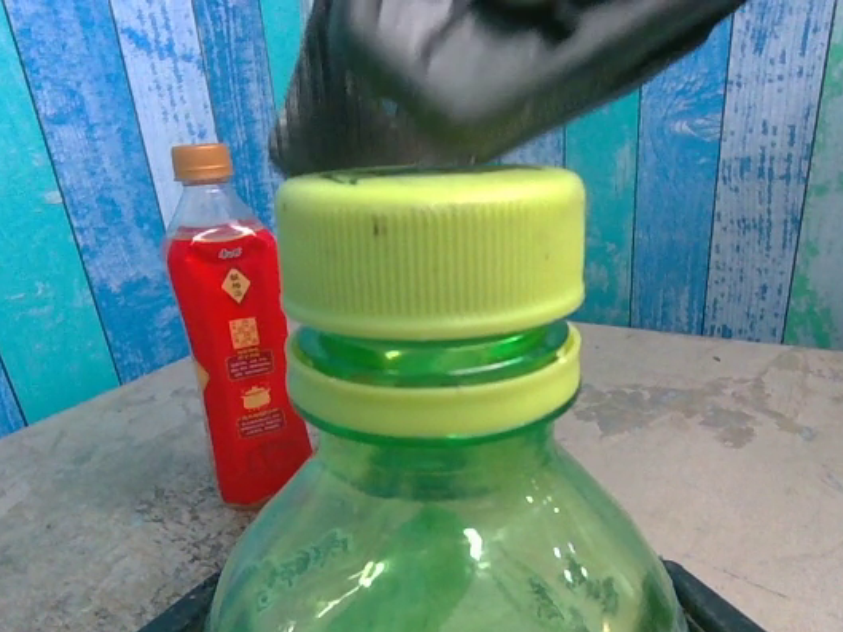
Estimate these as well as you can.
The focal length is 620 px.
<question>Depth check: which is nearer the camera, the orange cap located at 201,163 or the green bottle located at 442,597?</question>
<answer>The green bottle.</answer>
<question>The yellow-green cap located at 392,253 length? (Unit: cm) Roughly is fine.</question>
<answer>About 3 cm.</answer>
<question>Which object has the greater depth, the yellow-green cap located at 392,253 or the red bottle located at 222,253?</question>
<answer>The red bottle.</answer>
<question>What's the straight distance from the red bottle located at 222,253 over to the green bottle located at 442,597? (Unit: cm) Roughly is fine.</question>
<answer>About 31 cm.</answer>
